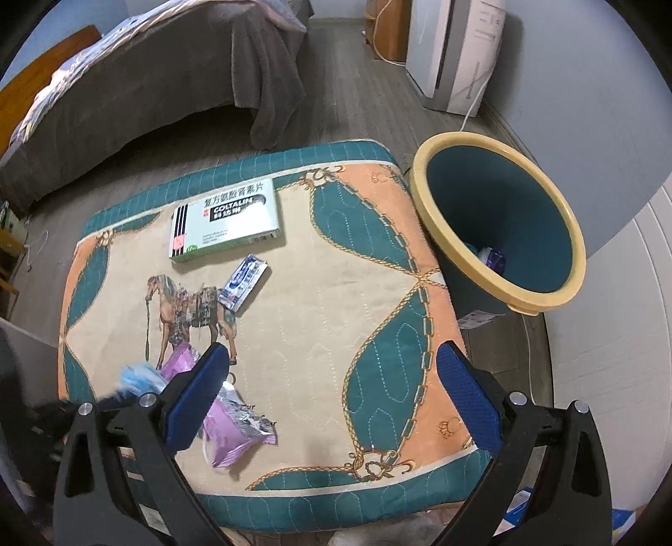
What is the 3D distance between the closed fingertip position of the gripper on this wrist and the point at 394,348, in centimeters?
8.9

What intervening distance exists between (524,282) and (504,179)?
0.166 meters

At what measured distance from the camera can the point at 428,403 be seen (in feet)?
0.582

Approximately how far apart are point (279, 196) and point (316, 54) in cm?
149.0

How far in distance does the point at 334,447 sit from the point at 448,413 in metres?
0.095

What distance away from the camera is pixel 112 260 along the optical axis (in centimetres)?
25.6

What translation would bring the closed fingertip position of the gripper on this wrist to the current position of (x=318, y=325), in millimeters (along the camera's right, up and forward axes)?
(-13, -6, 87)

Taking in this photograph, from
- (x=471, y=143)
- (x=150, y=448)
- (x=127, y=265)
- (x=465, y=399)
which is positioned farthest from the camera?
(x=471, y=143)

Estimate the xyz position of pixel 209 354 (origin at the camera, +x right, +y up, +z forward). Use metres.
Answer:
(-0.050, -0.032, 0.093)

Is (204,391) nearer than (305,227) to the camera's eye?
Yes

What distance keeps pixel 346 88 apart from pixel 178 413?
113.3cm

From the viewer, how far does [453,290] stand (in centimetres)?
25.8

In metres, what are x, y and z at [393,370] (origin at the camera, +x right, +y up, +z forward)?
(0.048, -0.076, 0.191)

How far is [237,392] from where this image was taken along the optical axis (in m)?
0.194

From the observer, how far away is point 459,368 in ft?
0.283

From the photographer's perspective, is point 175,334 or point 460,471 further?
point 175,334

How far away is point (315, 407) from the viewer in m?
0.186

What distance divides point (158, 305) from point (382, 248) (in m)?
0.243

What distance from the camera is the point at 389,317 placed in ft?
0.693

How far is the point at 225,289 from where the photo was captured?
22.7 cm

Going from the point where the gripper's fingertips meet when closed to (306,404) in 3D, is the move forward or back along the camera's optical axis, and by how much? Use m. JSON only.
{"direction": "forward", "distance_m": 0.058}

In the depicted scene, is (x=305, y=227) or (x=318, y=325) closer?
(x=318, y=325)

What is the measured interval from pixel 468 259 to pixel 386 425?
15.1 centimetres

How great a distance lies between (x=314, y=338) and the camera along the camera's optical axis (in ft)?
0.693

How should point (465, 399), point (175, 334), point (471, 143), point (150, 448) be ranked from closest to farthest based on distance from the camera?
point (150, 448)
point (465, 399)
point (175, 334)
point (471, 143)

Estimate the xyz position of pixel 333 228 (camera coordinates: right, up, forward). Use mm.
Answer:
(1, 47, 255)

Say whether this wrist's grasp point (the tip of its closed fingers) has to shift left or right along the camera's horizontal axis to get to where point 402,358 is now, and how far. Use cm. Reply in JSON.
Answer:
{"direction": "right", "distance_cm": 5.5}
